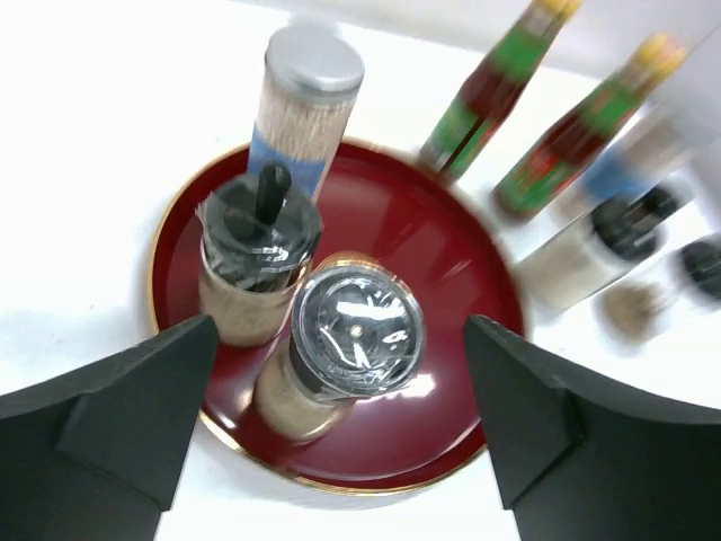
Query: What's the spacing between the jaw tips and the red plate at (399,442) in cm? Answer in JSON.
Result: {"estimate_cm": 19.0}
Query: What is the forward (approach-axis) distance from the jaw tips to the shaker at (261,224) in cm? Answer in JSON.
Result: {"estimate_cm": 8.1}
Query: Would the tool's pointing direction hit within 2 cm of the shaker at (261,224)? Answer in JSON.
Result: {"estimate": false}
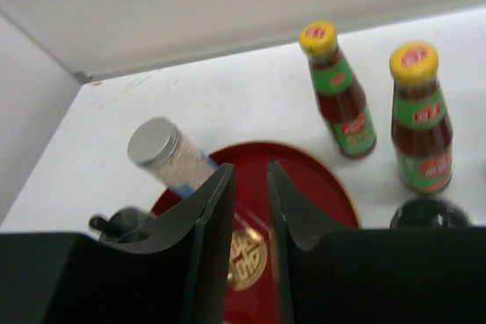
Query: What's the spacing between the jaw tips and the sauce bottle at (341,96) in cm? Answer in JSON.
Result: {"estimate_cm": 21.5}
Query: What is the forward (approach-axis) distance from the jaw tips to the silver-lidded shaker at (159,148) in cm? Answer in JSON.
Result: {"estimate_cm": 13.0}
